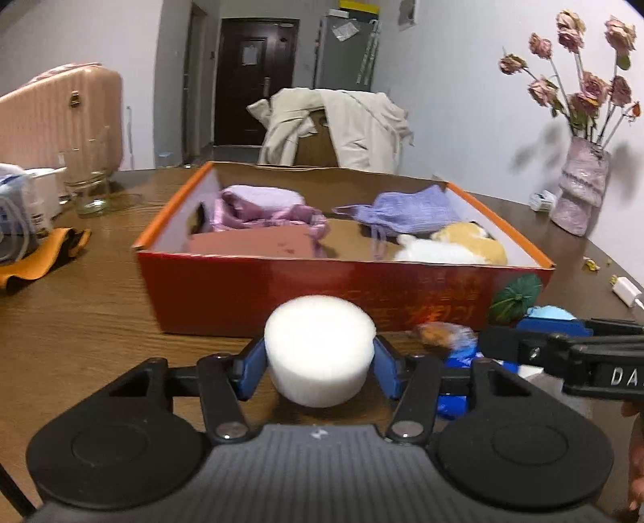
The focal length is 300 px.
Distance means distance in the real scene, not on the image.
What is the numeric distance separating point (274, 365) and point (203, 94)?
4427 mm

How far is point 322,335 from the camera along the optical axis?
14.2 centimetres

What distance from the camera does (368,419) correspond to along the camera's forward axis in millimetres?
163

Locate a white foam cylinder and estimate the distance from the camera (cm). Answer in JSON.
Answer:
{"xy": [319, 350], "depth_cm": 13.5}

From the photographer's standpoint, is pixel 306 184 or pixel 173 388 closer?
pixel 173 388

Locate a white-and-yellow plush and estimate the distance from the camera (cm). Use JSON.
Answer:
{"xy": [455, 243], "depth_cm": 26.5}

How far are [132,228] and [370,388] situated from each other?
0.335 metres

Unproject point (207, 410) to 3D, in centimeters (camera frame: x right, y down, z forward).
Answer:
(-3.0, 3.7, 6.9)

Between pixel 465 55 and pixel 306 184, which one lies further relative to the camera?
pixel 465 55

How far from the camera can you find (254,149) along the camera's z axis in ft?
13.354

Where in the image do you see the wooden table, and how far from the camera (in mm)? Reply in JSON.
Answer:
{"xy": [81, 322], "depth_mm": 188}

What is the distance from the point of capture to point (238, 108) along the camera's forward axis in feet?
13.154

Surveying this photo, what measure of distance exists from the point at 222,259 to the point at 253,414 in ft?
0.302

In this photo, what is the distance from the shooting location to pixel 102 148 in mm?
381

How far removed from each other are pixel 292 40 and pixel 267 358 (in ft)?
15.869

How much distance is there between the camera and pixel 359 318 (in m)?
0.153

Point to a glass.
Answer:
(91, 188)

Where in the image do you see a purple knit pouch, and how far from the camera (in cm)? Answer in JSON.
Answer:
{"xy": [407, 209], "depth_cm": 34.6}

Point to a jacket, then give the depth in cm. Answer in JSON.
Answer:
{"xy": [342, 124], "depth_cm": 101.6}

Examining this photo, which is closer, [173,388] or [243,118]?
[173,388]

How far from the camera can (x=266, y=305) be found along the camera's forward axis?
19.1cm

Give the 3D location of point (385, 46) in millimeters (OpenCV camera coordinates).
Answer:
(573, -1980, 2094)

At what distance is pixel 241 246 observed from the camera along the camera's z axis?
0.223m
